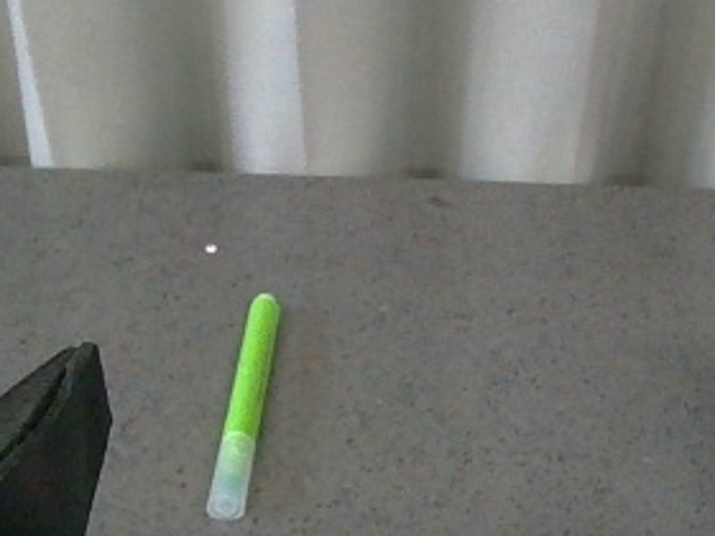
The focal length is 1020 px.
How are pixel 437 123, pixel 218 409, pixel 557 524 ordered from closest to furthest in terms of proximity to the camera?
1. pixel 557 524
2. pixel 218 409
3. pixel 437 123

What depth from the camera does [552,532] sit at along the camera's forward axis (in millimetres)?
434

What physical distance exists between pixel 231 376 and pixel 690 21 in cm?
35.6

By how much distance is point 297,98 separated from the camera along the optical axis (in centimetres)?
61.1

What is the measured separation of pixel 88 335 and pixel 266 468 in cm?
13.2

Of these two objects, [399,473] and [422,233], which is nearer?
[399,473]

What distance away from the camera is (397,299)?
0.556 metres

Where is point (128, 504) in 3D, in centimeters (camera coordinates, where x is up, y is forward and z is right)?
(-9.9, 44.6, -9.6)

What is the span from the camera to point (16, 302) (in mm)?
552

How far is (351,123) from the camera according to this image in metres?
0.636

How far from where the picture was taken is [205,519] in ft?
1.442

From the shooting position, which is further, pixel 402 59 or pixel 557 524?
pixel 402 59

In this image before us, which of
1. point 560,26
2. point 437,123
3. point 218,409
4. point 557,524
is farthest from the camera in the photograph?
point 437,123

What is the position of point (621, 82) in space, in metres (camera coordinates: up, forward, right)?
(0.117, 0.630, 0.168)

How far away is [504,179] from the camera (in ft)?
2.162

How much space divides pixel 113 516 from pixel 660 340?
0.282 m

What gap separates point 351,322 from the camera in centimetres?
54.2

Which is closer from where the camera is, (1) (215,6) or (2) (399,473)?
(2) (399,473)

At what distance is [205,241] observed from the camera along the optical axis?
1.966 ft

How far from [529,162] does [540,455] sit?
0.233m

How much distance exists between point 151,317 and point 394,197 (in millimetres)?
178

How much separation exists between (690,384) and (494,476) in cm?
12.1

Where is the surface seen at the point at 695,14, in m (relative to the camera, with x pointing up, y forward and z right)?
(0.158, 0.611, 0.211)
